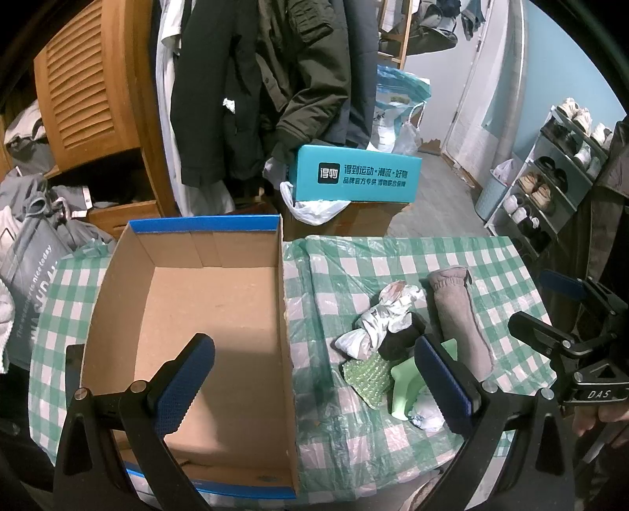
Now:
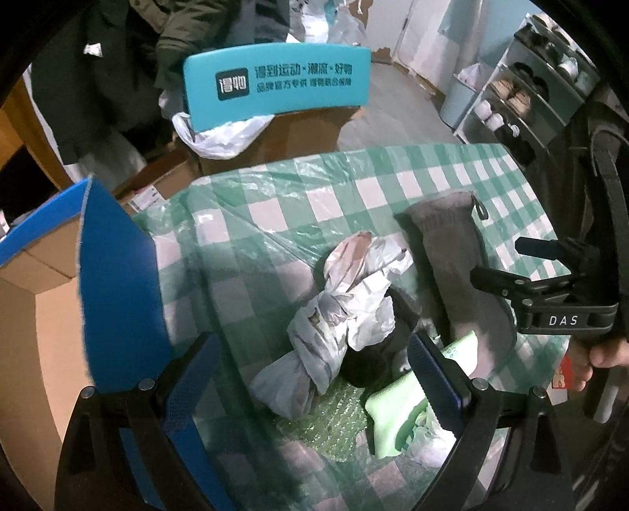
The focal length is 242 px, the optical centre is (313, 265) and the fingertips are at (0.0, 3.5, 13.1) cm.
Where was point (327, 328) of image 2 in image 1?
[379, 318]
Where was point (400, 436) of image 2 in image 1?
[408, 406]
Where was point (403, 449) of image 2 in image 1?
[409, 417]
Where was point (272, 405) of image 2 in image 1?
[348, 349]
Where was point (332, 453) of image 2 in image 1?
[368, 399]
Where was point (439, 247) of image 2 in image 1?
[443, 298]
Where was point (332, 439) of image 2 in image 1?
[370, 388]
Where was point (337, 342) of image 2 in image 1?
[383, 327]
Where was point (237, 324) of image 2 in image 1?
[328, 316]
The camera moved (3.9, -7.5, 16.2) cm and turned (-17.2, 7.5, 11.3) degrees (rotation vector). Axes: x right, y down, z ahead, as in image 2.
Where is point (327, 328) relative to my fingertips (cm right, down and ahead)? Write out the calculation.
Match in image 1: (379, 318)
Lens distortion: small
With the camera's turn undone = (379, 318) rotated by (17.2, -7.5, -11.3) degrees = (347, 234)
Disparity in y = 234 - 328 = -94 px
Pixels from centre = 234 - 265 = -31 px
Depth = (focal length * move down - pixels from centre * move ahead) / disparity = (242 * (-7.5) - (-31) * 16.2) / (-94) = (-1815 - (-502.2)) / (-94) = -1312.8 / (-94) = 14.0 cm
Right of the camera = (x - centre x) * depth / focal length = (327 - 313) * 14.0 / 242 = 0.8 cm
Down from the camera = (y - centre y) * depth / focal length = (328 - 265) * 14.0 / 242 = 3.6 cm
Offset = (right, down, depth) - fingertips = (0.8, 3.6, 14.0) - (0.0, 3.5, 13.1) = (0.8, 0.1, 0.9) cm
Is that point where the fingertips would close? maybe
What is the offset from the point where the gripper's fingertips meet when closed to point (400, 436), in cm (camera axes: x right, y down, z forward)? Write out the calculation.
Match in image 1: (408, 406)
Lens distortion: too large to triangulate
Estimated depth: about 15.1 cm
Right of the camera: about 7.2 cm
Down from the camera: about 14.0 cm
Offset = (right, down, depth) - fingertips = (7.2, 14.0, 15.1) - (0.0, 3.5, 13.1) = (7.2, 10.5, 2.0) cm
Is that point where the fingertips would close? no
